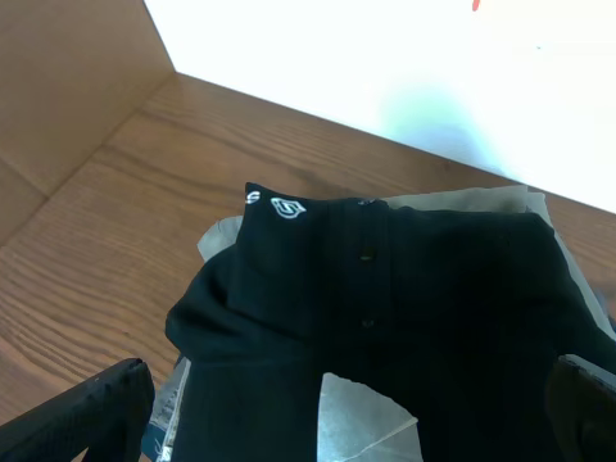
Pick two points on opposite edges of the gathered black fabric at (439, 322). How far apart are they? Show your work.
True size: about 23.6 cm
Opposite edges: (167, 322), (593, 322)
Size in the image = 593 - 167 = 426 px
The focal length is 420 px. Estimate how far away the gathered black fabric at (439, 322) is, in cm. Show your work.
Distance = focal length * true size / size in the image = 420 * 23.6 / 426 = 23.3 cm
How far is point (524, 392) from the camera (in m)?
0.199
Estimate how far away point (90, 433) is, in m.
0.073
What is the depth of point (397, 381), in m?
0.204
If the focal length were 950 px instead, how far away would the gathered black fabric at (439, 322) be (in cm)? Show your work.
Distance = focal length * true size / size in the image = 950 * 23.6 / 426 = 52.6 cm
